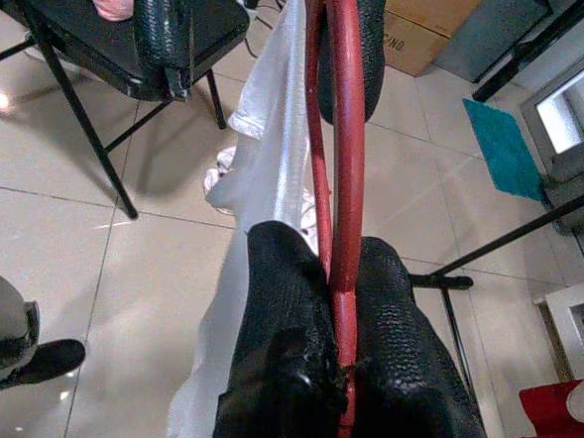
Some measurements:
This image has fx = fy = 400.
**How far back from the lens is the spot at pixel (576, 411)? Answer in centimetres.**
76.8 cm

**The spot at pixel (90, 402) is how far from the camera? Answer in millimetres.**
751 mm

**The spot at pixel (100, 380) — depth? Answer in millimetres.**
774 mm

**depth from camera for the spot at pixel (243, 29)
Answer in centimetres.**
85.4 cm

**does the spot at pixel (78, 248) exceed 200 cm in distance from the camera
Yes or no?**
No

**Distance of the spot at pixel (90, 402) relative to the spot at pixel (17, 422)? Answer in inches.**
4.4 in

